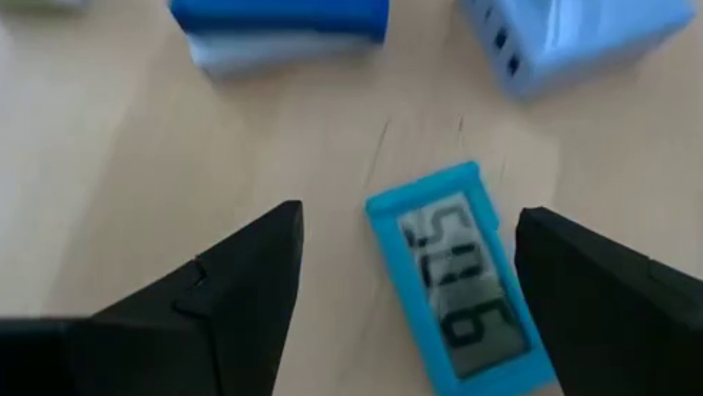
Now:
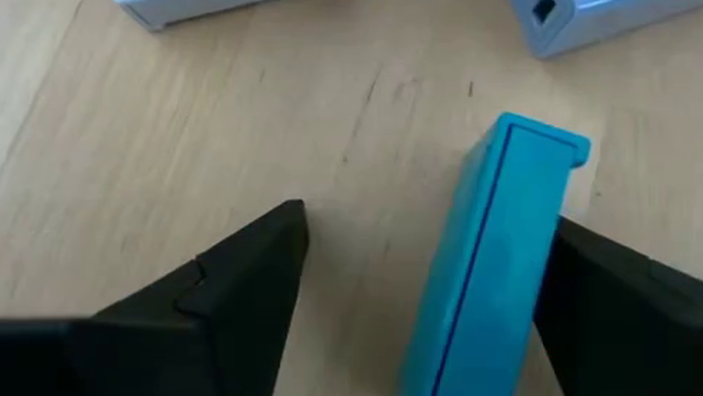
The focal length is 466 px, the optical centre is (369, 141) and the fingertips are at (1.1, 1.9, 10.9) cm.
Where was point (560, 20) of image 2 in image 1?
[525, 75]
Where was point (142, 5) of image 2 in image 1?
[215, 65]
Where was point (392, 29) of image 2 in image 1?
[401, 80]
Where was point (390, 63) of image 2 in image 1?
[401, 106]
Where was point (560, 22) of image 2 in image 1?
[525, 76]
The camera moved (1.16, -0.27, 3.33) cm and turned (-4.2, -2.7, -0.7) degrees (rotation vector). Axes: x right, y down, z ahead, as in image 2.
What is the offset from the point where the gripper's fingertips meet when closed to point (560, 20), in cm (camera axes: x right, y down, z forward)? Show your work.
Same point in image 1: (525, 75)
Lens distortion: small
Without the rotation = (525, 75) rotated by (4.2, 2.7, 0.7) degrees = (553, 40)
Disparity in y = 40 − 20 = 20 px
Pixels from centre = 40 − 141 = -101 px
Depth = (focal length × move down − pixels from centre × move ahead) ÷ disparity = (466 × (-0.27) − (-101) × 3.33) ÷ 20 = (-125.82 − (-336.33)) ÷ 20 = 210.51 ÷ 20 = 10.5 cm
Right of the camera = (x − centre x) × depth ÷ focal length = (560 − 369) × 10.5 ÷ 466 = 4.3 cm
Down from the camera = (y − centre y) × depth ÷ focal length = (20 − 141) × 10.5 ÷ 466 = -2.7 cm
From the fingertips = (right, down, depth) − fingertips = (4.3, -2.7, 10.5) − (1.1, 1.9, 10.9) = (3.2, -4.6, -0.4) cm
Between the fingers? no
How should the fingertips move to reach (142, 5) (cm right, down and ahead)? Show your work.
Same point in image 1: (215, 65)
Lens distortion: small
Without the rotation = (215, 65) rotated by (4.2, 2.7, 0.7) degrees = (238, 29)
Disparity in x = 238 − 142 = 96 px
Pixels from centre = 238 − 369 = -131 px
Depth = (focal length × move right − pixels from centre × move ahead) ÷ disparity = (466 × 1.16 − (-131) × 3.33) ÷ 96 = (540.56 − (-436.23)) ÷ 96 = 976.79 ÷ 96 = 10.2 cm
Right of the camera = (x − centre x) × depth ÷ focal length = (142 − 369) × 10.2 ÷ 466 = -5.0 cm
Down from the camera = (y − centre y) × depth ÷ focal length = (5 − 141) × 10.2 ÷ 466 = -3.0 cm
From the fingertips = (right, down, depth) − fingertips = (-5.0, -3.0, 10.2) − (1.1, 1.9, 10.9) = (-6.1, -4.9, -0.7) cm
Between the fingers? no
